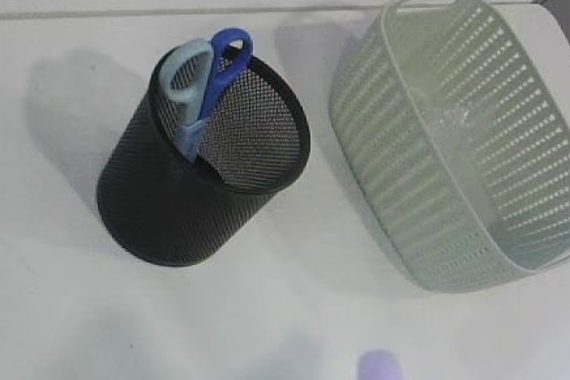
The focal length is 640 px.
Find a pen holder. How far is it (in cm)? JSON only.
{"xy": [170, 208], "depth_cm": 31.9}
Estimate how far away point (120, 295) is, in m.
0.353
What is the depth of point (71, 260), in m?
0.345
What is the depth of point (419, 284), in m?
0.480
